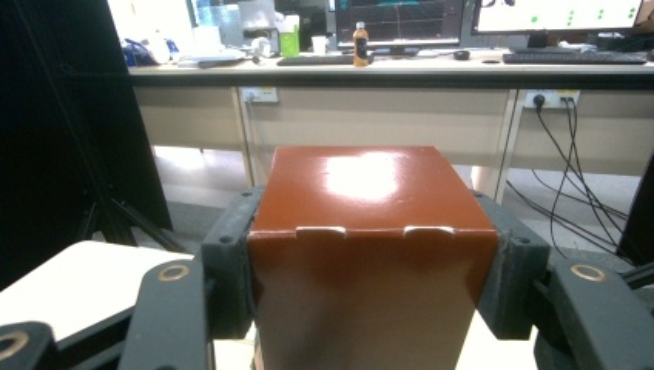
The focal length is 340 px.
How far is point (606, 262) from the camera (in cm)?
130.8
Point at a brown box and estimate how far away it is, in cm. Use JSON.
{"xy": [374, 236], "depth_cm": 7.0}
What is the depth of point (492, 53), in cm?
143.0
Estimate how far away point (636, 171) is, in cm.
123.6
